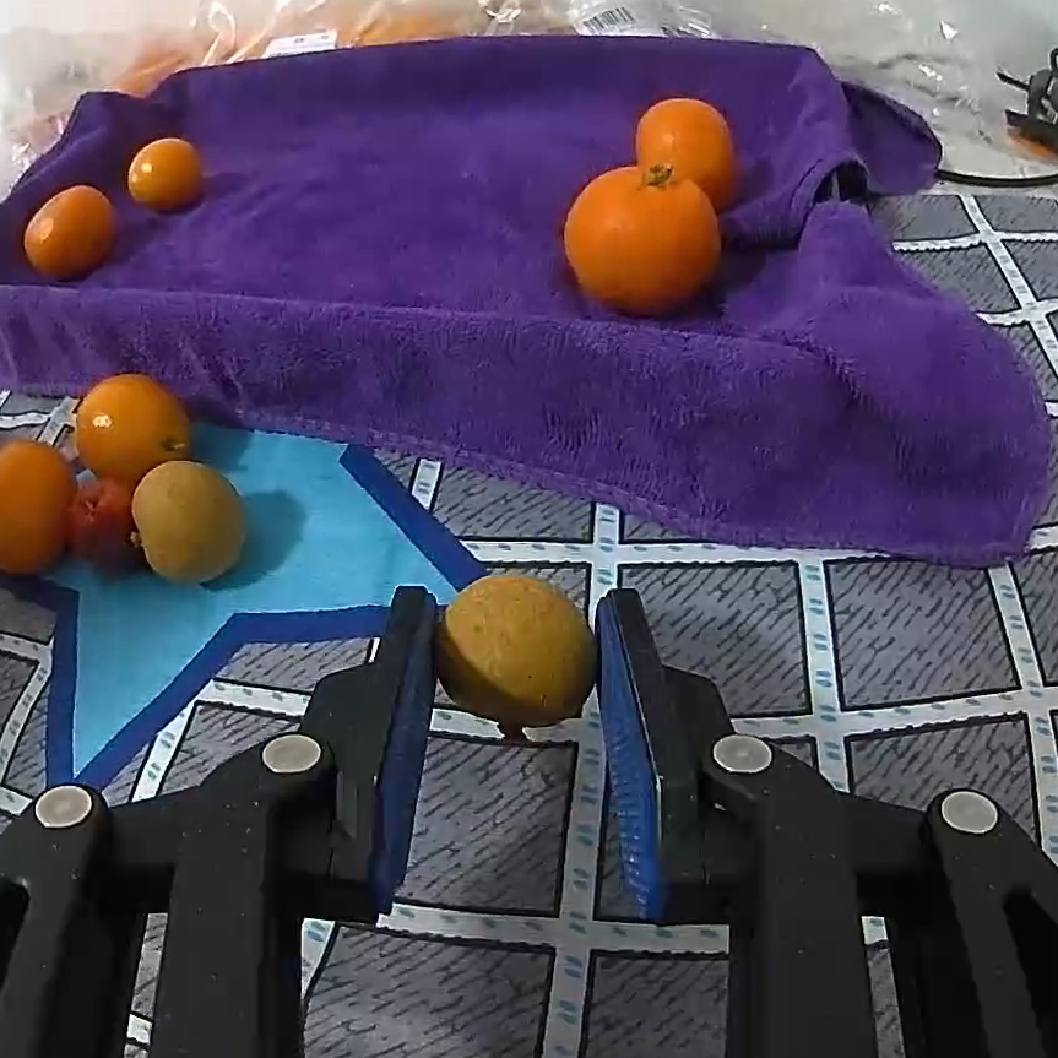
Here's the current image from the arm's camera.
- width (the small yellow-brown fruit @ (517, 652)): 2.6 cm
- Euclidean distance the purple towel @ (405, 272) to the small yellow-brown fruit @ (517, 652): 15.5 cm
- the small yellow-brown fruit @ (517, 652) depth estimate: 10.6 cm
- the purple towel @ (405, 272) camera distance: 23.4 cm
